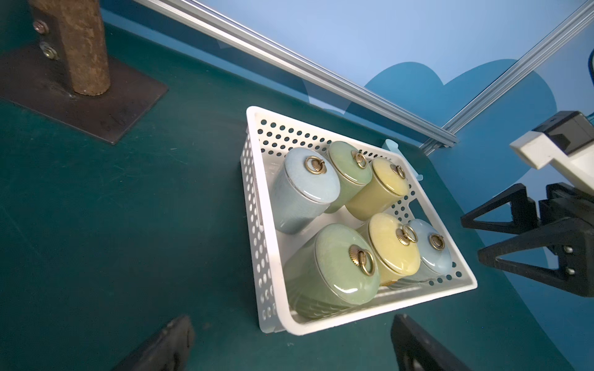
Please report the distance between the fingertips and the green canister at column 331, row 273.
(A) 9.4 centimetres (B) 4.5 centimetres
A
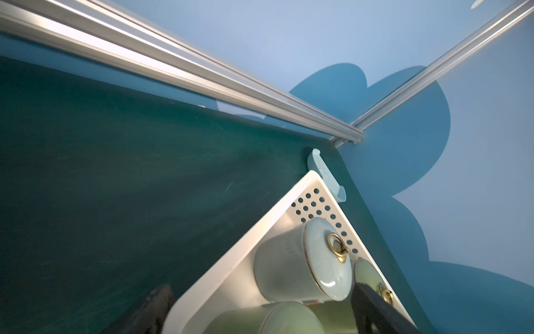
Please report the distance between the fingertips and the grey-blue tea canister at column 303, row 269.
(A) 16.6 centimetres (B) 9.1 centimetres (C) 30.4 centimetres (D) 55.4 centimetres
B
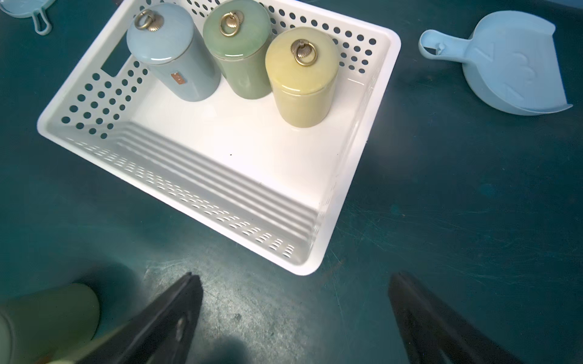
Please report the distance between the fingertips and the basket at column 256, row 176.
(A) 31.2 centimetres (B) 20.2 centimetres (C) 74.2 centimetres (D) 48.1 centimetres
B
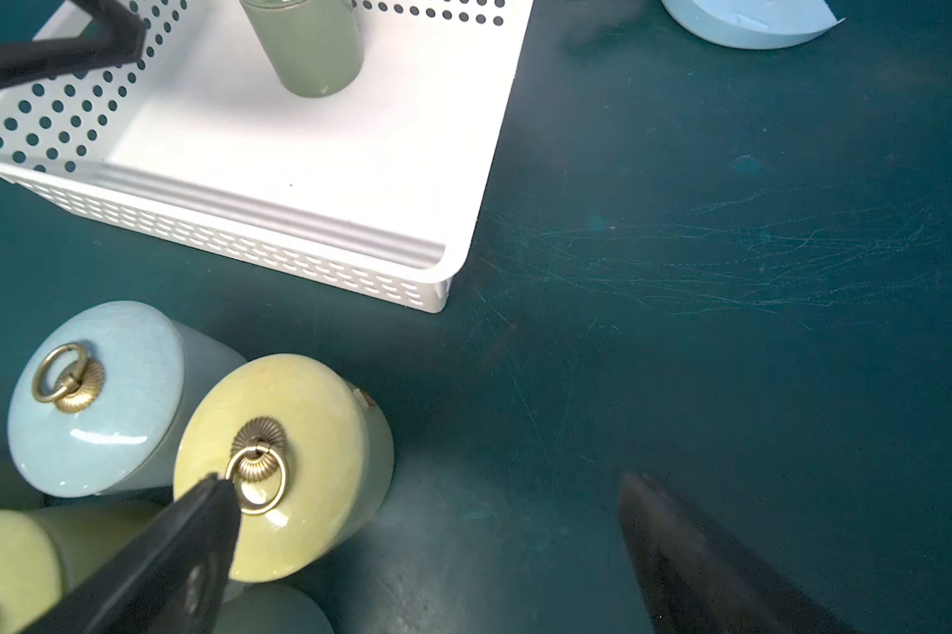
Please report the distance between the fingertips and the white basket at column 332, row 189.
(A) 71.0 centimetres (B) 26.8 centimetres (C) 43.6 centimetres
B
